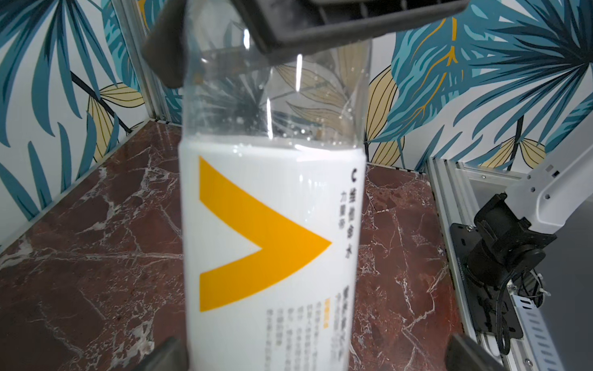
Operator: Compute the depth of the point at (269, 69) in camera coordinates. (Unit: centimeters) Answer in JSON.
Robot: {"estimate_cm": 7.0}
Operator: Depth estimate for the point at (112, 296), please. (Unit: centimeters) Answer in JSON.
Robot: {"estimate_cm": 40.4}
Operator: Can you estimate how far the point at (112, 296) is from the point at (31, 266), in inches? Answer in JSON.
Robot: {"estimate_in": 5.5}
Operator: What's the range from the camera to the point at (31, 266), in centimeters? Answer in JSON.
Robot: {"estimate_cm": 43.1}
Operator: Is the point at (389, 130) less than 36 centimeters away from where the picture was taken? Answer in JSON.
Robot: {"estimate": false}
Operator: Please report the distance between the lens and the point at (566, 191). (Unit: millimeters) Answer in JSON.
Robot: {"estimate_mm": 299}
